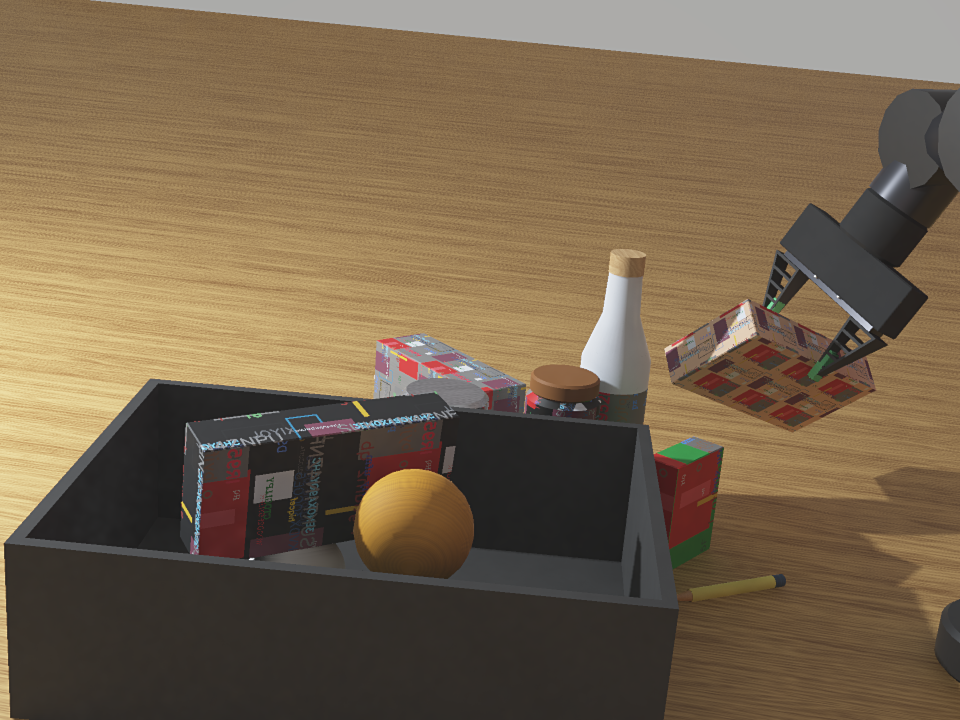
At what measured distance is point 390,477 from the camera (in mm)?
886

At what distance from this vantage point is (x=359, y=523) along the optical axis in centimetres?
87.8

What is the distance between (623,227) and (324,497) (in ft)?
4.791

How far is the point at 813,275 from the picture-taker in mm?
1208

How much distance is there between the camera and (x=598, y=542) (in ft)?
3.613

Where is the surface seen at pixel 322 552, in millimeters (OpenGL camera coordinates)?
(-110, -134, -949)

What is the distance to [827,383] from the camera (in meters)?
1.220

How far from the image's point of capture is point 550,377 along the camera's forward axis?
3.669 ft

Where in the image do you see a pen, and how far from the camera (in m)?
(732, 588), 1.066 m

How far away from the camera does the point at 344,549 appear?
1088 mm

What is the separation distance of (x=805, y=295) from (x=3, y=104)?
6.243 ft

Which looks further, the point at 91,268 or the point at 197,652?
the point at 91,268

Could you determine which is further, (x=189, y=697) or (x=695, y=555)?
(x=695, y=555)

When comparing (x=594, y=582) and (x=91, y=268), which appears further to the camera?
(x=91, y=268)

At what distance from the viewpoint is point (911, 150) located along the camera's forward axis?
1.131 m

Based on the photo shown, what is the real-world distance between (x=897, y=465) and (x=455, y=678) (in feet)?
2.308

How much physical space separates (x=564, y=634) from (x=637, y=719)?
7.2 cm

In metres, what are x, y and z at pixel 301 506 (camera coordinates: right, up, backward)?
(-0.121, -0.099, -0.920)
